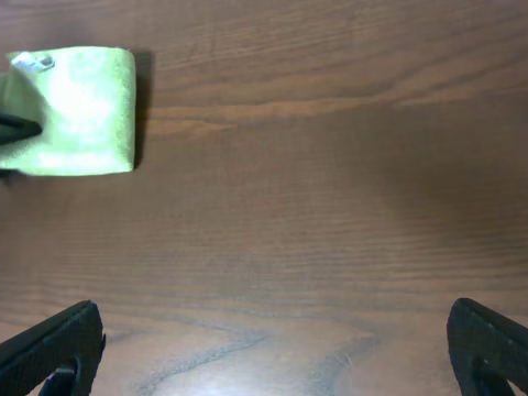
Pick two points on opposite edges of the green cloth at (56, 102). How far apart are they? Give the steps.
True span ~ 12.3 cm
Edges: (56, 50), (56, 175)
Span in pixels = 175 - 50 = 125 px
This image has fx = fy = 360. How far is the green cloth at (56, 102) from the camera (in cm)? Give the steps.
Depth = focal length * true span / span in pixels = 360 * 12.3 / 125 = 35.4 cm
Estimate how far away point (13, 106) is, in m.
0.35
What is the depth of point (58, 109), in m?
0.34
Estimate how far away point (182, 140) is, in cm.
34.0
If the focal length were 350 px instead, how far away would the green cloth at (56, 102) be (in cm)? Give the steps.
Depth = focal length * true span / span in pixels = 350 * 12.3 / 125 = 34.4 cm
